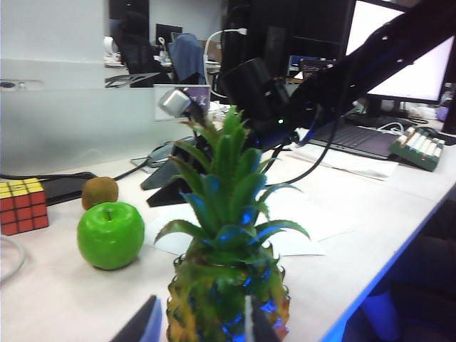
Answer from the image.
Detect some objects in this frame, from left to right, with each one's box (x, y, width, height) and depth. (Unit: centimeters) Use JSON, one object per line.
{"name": "rubik's cube", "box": [0, 178, 48, 57], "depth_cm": 44.1}
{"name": "green apple", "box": [78, 202, 67, 67], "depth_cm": 36.6}
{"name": "brown kiwi", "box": [81, 177, 37, 33], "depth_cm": 49.7}
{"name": "pineapple", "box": [155, 107, 153, 235], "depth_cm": 22.4}
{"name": "computer monitor", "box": [155, 24, 27, 21], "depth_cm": 488.2}
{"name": "blue jacket", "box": [168, 33, 38, 51], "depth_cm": 334.4}
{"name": "computer monitor", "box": [221, 0, 132, 77], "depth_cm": 117.3}
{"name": "white paper sheet", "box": [286, 144, 112, 36], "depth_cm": 84.2}
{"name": "laptop", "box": [309, 123, 89, 37], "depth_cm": 103.3}

